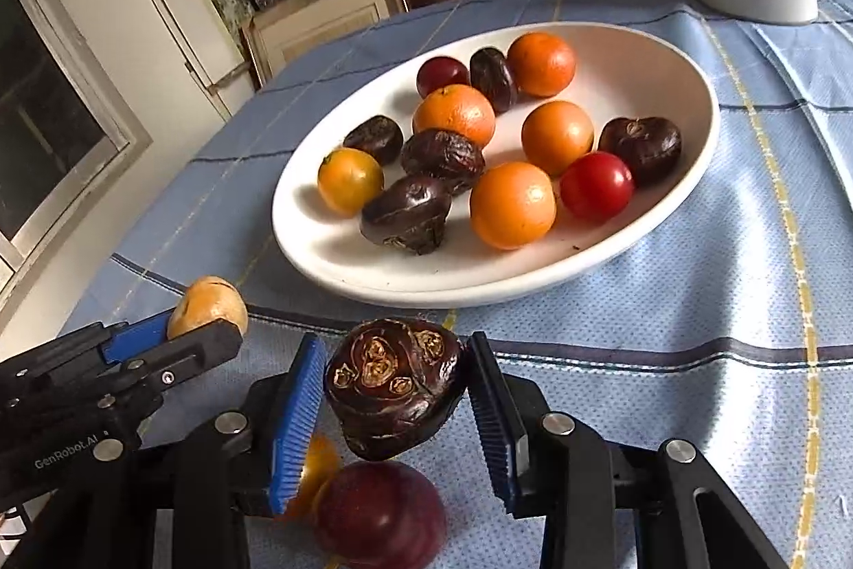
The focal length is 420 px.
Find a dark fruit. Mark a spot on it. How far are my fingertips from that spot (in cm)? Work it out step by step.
Where the fingertips would meet: at (400, 353), depth ≈ 12.9 cm
Dark fruit: at (393, 396), depth ≈ 10.5 cm
Forward = object depth - fingertip depth = 10.5 - 12.9 = -2.4 cm
Right of the fingertips ≈ -0.2 cm
Down from the fingertips ≈ 0.5 cm
Total distance = √(forward² + right² + down²) = √((-2.4)² + (-0.2)² + 0.5²) = 2.5 cm
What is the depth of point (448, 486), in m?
0.127
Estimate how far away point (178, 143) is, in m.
1.283
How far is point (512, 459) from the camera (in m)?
0.069
